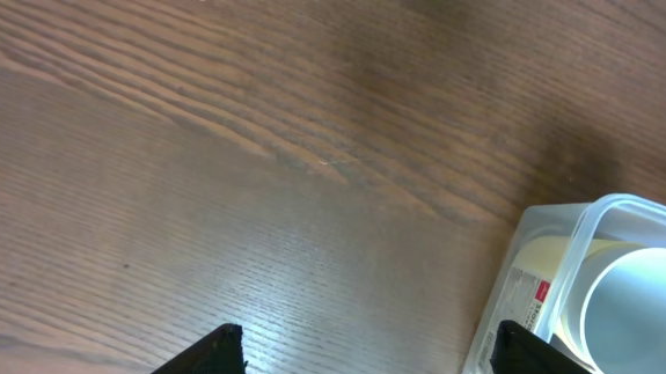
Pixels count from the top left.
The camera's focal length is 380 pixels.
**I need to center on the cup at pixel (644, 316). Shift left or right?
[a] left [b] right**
[b]

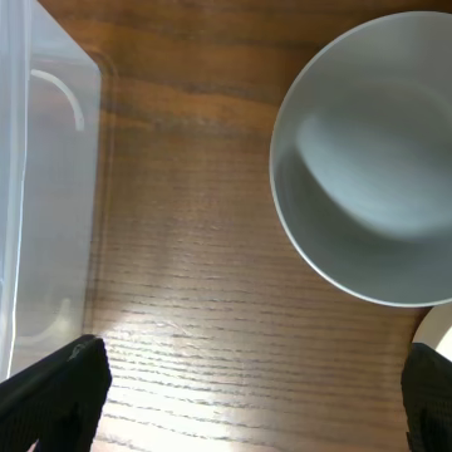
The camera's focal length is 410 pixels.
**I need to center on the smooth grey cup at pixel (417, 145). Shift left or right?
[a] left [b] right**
[b]

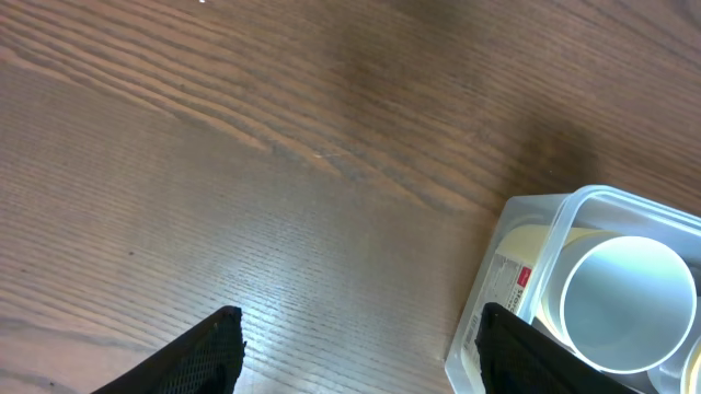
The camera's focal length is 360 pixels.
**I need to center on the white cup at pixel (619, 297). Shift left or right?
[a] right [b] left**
[a]

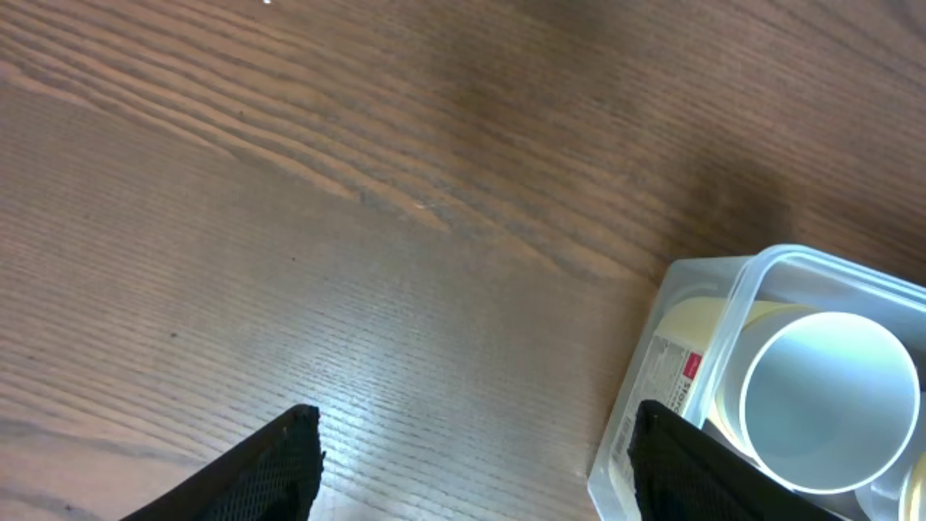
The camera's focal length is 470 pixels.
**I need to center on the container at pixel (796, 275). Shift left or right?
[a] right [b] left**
[a]

